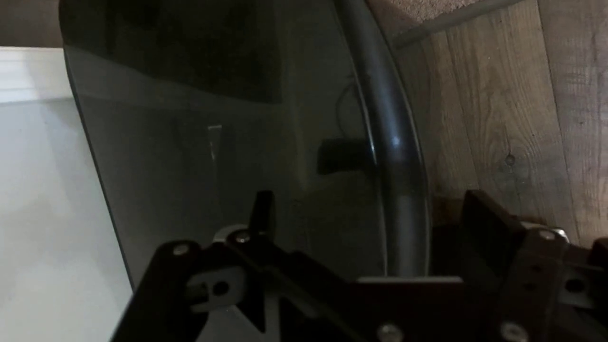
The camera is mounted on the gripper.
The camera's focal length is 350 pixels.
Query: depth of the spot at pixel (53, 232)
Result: 0.370 meters.
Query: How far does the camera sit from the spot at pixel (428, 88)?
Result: 0.659 meters.
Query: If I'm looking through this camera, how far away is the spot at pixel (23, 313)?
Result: 0.341 meters.
